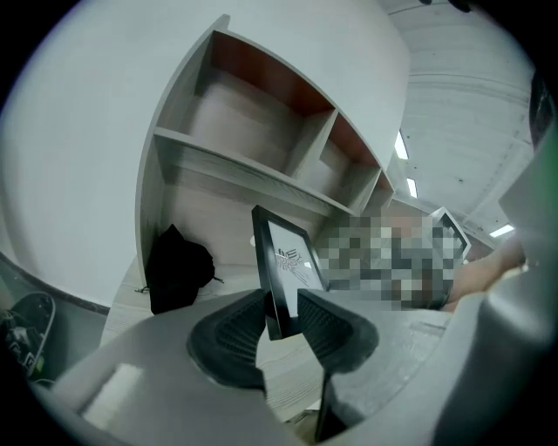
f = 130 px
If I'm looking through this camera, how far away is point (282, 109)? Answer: 29.9cm
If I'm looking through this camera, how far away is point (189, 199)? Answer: 29.9cm
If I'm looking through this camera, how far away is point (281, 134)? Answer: 33.4cm
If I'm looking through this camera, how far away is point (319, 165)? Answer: 43.3cm
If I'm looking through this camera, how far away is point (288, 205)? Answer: 44.7cm
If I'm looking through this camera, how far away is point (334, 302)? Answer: 6.8cm
